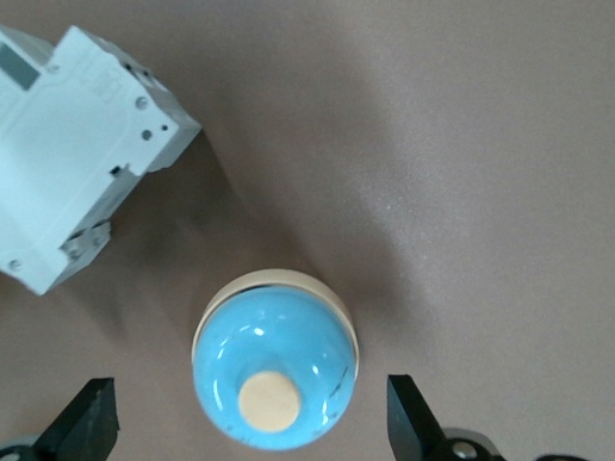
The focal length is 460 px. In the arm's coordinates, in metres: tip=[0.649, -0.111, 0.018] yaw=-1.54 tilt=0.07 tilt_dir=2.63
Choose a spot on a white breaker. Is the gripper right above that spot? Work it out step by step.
White breaker: at (47, 131)
Spot straight below the gripper: (251, 384)
Gap right in the picture ≈ -0.059 m
Gap up in the picture ≈ 0.090 m
Picture right, in the arm's axes = (cos(yaw), sin(yaw)) = (cos(-1.54), sin(-1.54)) = (0.031, -1.000)
Picture up, in the arm's axes = (-sin(yaw), cos(yaw)) = (1.000, 0.031)
Move = gap right × picture right + gap up × picture up = -0.059 × (0.031, -1.000) + 0.090 × (1.000, 0.031) = (0.088, 0.062) m
Goal = tip + move = (0.649, -0.111) + (0.088, 0.062) = (0.737, -0.049) m
Length of the move = √(0.088² + 0.062²) = 0.108 m
Lined up (within 0.02 m)? 0.108 ≥ 0.02, so no
